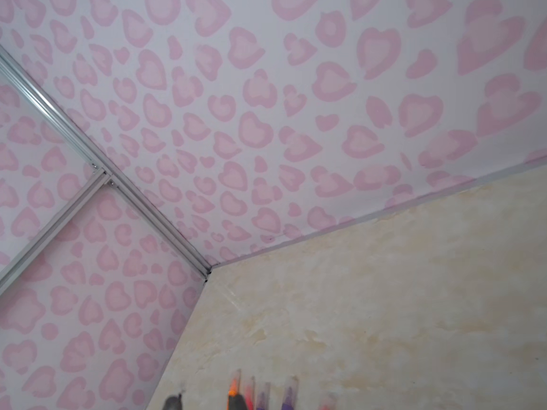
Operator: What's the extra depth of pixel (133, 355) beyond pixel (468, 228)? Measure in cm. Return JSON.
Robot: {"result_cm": 20.8}
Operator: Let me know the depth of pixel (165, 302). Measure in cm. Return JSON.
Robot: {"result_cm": 83.1}
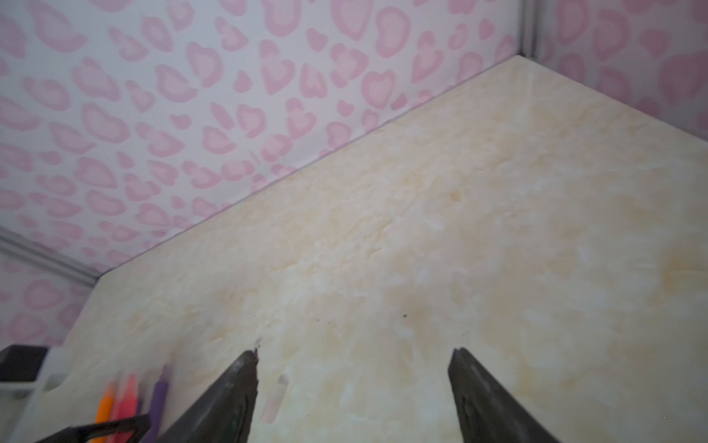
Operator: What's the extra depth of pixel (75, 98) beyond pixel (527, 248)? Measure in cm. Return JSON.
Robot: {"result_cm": 16.0}
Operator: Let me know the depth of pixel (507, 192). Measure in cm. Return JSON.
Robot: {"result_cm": 32.2}
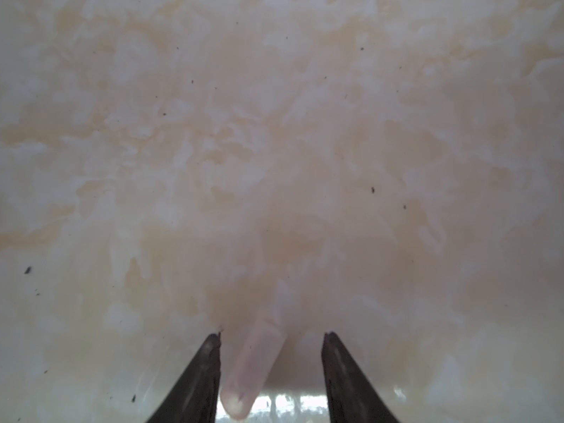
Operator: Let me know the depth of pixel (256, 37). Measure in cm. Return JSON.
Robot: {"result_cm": 12.5}
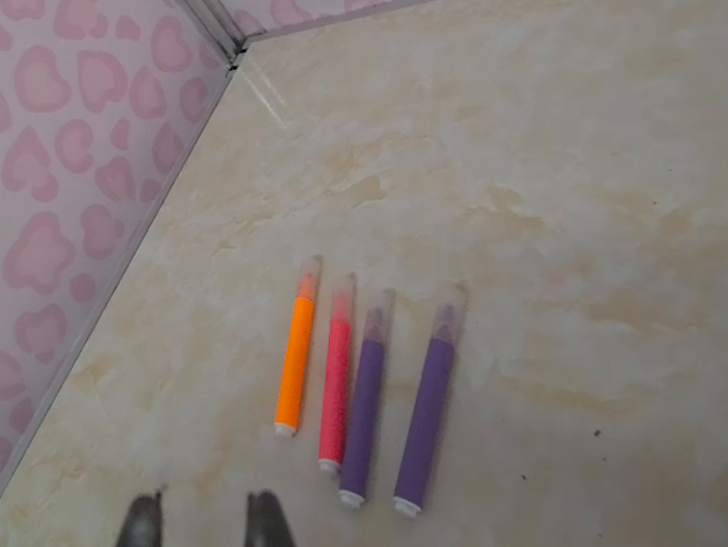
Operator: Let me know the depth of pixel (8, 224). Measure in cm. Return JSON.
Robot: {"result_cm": 60.0}
